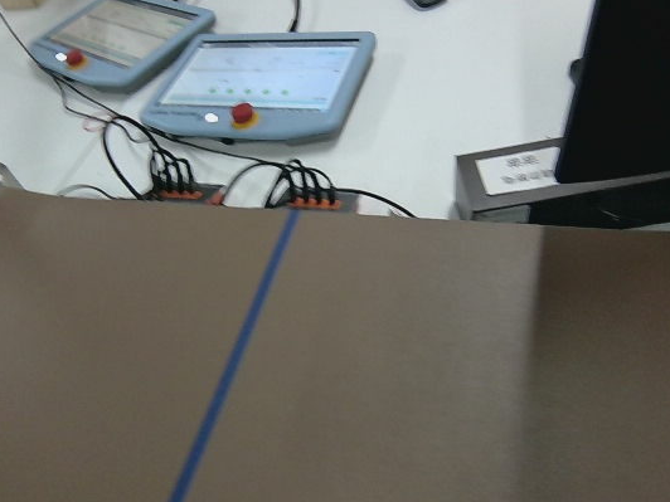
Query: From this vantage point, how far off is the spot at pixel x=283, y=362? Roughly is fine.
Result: 16 inches
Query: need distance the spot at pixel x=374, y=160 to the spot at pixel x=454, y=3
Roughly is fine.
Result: 12 inches
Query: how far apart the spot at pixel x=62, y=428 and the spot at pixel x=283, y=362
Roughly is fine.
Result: 6 inches
